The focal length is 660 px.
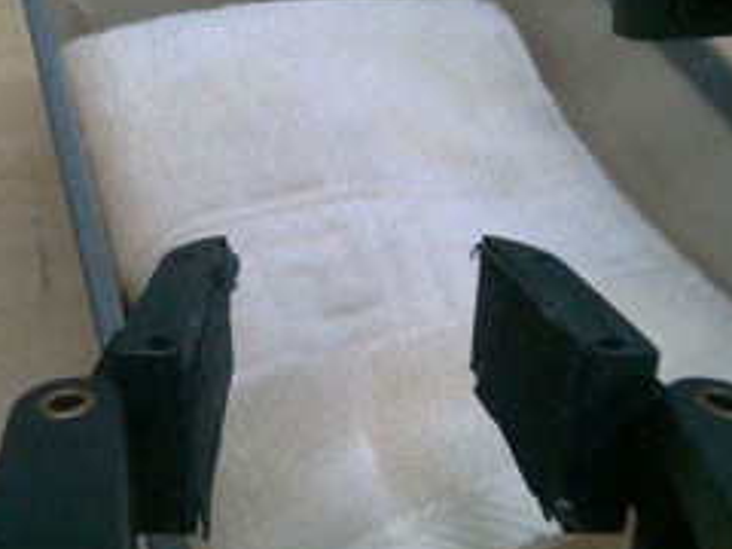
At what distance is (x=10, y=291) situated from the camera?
20.1 cm

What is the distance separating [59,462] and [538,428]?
5.6cm

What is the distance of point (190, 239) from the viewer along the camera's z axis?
16.2cm

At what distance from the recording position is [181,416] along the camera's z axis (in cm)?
7.4

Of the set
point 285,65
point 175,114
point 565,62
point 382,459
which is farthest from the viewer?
point 565,62

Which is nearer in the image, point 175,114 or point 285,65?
point 175,114

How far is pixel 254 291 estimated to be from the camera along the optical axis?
15.6 cm

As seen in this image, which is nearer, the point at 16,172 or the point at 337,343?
the point at 337,343

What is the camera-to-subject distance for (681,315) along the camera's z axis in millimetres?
214

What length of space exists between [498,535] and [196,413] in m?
0.093

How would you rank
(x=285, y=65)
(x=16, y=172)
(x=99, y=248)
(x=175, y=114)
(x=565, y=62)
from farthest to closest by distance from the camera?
1. (x=565, y=62)
2. (x=16, y=172)
3. (x=285, y=65)
4. (x=175, y=114)
5. (x=99, y=248)

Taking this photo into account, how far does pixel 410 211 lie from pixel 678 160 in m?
0.100

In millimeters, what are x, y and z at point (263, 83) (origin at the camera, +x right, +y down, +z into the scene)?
(-31, -58, 197)

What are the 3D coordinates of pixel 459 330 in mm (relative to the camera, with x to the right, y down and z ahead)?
(23, 14, 172)

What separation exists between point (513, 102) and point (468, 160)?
0.135ft

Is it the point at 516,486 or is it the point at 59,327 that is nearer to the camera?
the point at 516,486

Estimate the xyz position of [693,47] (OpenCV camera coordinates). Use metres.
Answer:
(0.101, -0.071, 0.216)

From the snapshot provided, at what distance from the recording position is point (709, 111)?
0.215m

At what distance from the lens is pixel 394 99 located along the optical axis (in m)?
0.213

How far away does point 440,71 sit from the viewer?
232mm

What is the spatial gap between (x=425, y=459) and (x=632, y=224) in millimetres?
124

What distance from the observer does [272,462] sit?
140 millimetres

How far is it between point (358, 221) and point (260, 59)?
0.219ft
